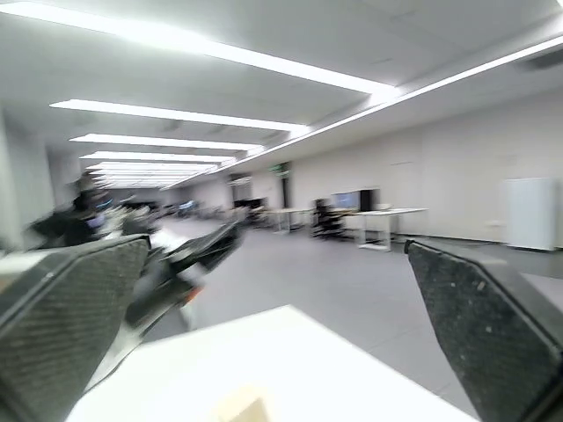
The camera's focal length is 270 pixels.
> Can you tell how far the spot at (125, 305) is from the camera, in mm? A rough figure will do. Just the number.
92
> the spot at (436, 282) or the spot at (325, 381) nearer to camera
spot at (436, 282)
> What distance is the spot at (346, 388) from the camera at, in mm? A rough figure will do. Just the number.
506
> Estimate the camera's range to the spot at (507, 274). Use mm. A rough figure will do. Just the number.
60
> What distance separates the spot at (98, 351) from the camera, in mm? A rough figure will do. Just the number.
82
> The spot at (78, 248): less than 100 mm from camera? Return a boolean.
true
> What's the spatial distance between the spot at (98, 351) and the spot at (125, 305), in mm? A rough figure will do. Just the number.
15
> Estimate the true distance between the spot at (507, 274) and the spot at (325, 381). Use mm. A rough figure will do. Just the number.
554
